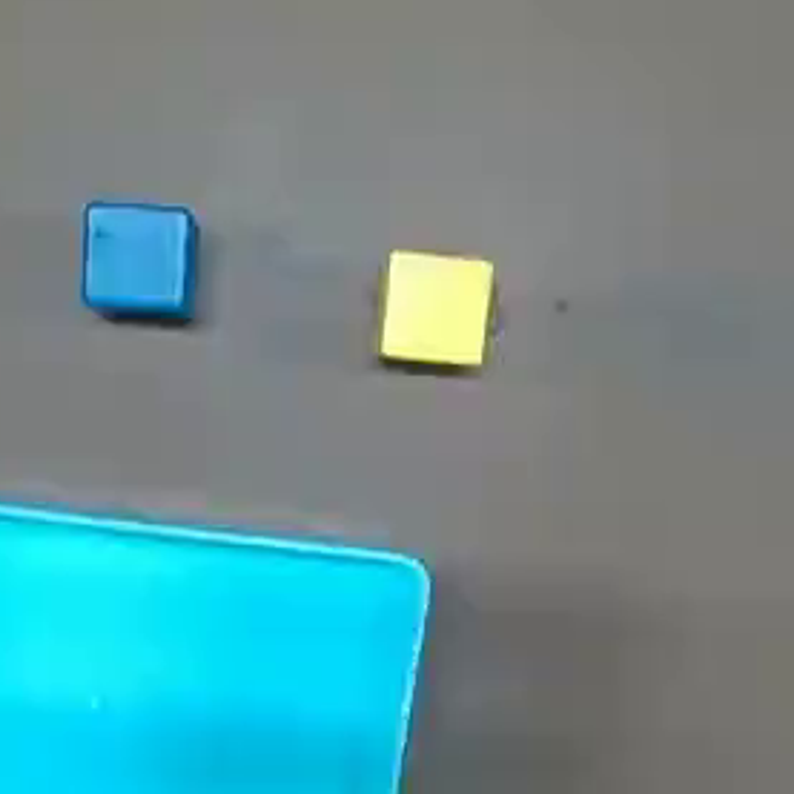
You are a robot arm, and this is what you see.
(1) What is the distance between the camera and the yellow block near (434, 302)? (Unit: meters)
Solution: 0.53 meters.
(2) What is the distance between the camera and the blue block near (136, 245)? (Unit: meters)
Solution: 0.52 meters.
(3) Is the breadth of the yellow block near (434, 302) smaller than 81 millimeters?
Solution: Yes.
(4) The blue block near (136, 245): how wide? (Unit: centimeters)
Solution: roughly 5 centimeters
